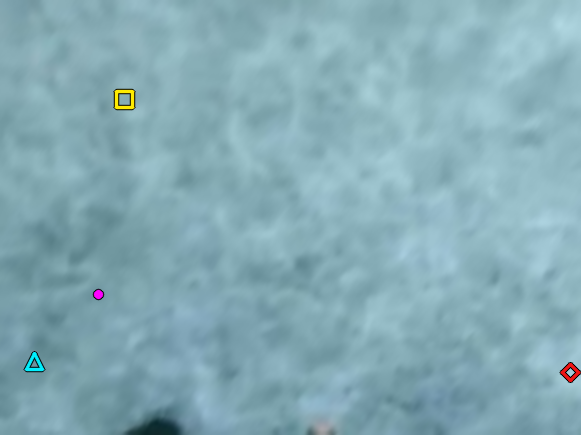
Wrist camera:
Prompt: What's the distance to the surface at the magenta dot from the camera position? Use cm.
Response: 10.5

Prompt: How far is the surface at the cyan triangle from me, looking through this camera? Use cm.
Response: 10.8

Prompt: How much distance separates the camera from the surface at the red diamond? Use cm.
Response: 11.3

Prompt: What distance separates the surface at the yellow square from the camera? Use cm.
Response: 9.7

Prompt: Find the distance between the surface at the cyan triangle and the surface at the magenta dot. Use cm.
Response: 1.4

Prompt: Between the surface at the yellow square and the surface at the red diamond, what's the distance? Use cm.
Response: 6.7

